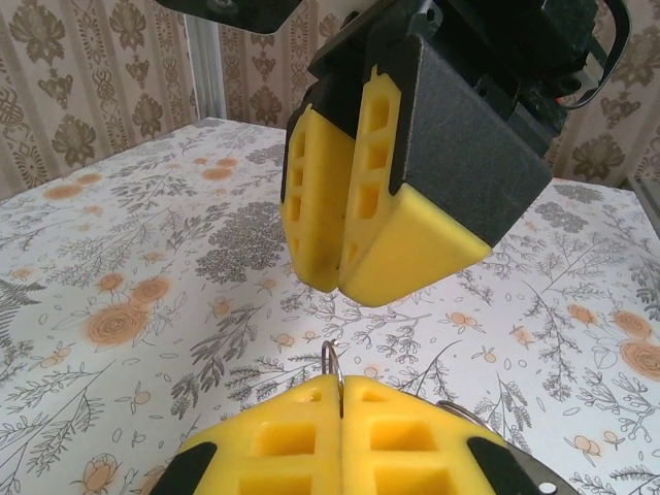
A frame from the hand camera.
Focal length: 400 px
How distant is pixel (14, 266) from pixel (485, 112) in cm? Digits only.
41.6

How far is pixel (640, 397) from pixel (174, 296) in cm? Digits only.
35.0

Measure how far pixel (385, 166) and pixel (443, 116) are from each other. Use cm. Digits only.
2.0

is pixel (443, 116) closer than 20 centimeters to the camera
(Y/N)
Y

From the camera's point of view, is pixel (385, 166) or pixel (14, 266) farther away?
pixel (14, 266)

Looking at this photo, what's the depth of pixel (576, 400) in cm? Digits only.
26.3

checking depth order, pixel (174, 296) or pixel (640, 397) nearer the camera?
pixel (640, 397)

